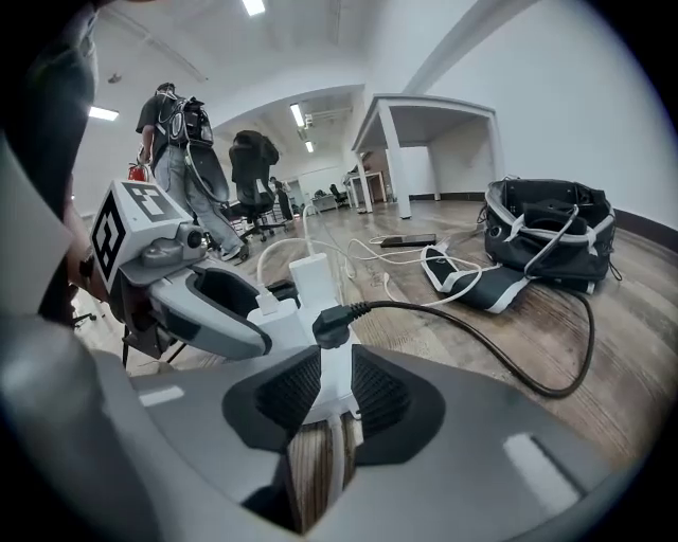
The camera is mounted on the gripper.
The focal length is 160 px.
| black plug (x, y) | (331, 326) |
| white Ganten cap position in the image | no white Ganten cap visible |
